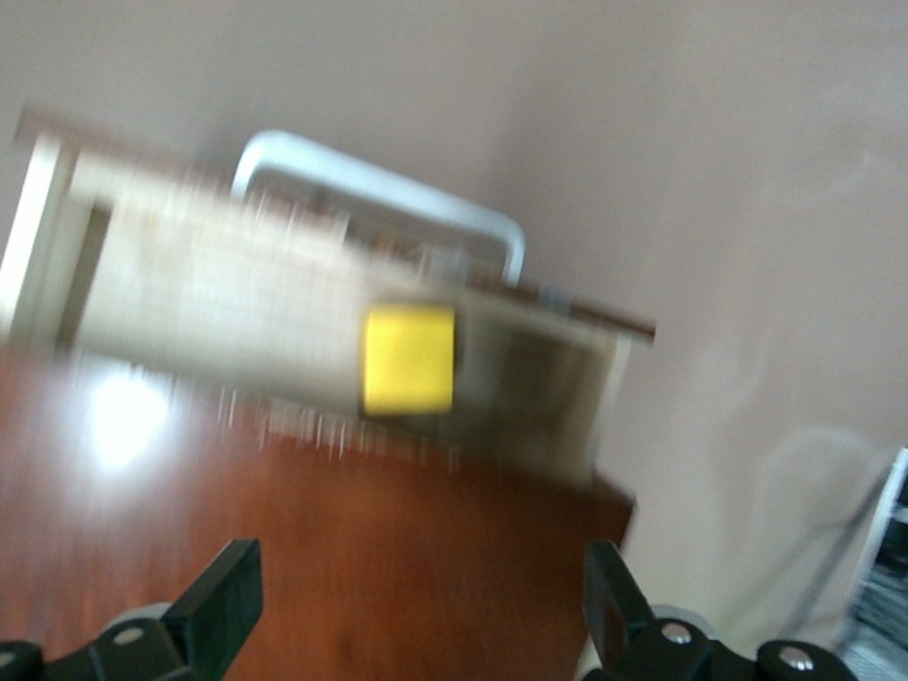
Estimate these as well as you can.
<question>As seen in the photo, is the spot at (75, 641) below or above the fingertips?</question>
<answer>below</answer>
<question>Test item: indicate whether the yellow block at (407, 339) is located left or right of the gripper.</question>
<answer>left</answer>
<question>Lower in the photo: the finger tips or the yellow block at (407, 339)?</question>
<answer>the finger tips</answer>
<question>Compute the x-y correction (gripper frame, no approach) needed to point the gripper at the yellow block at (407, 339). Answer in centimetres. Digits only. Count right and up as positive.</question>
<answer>(-1.8, 5.3)</answer>
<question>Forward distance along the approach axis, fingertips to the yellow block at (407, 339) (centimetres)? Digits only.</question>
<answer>15.2</answer>
